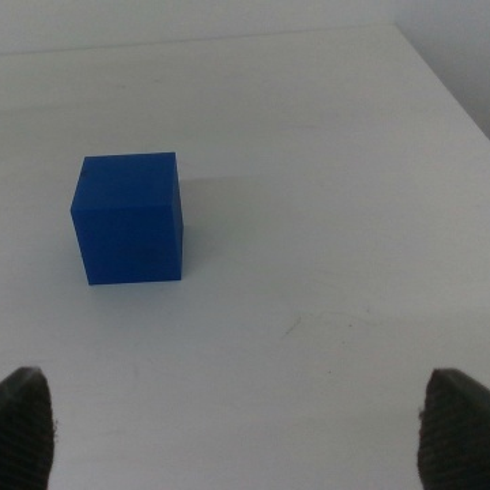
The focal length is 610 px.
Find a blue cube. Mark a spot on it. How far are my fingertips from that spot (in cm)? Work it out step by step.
Where the fingertips would meet: pixel (234, 414), depth ≈ 11.9 cm
Blue cube: pixel (125, 211), depth ≈ 30.1 cm
Ahead = object depth − fingertip depth = 30.1 − 11.9 = 18.2 cm
Right of the fingertips ≈ -4.2 cm
Down from the fingertips ≈ -5.0 cm
Total distance = √(ahead² + right² + down²) = √(18.2² + (-4.2)² + (-5.0)²) = 19.3 cm
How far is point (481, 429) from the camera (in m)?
0.095
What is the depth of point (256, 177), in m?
0.407
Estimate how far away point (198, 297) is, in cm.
32.2
